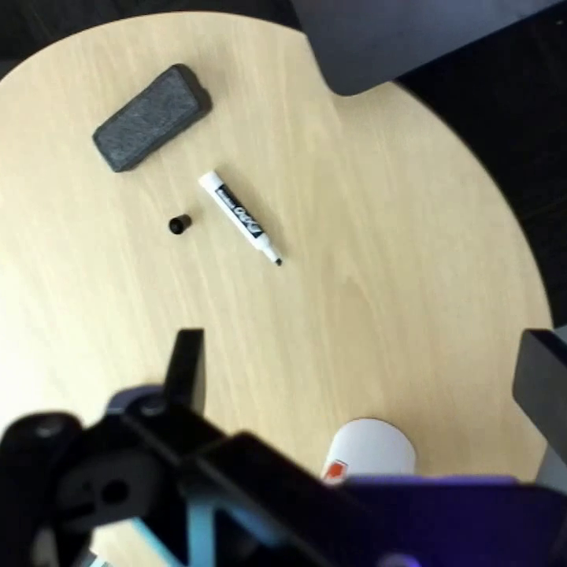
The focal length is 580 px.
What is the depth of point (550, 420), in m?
0.142
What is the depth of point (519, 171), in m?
1.130
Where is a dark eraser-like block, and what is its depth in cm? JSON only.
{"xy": [170, 105], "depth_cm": 55.6}
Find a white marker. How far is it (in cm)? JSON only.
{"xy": [212, 183], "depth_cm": 59.0}
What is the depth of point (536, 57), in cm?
107.0
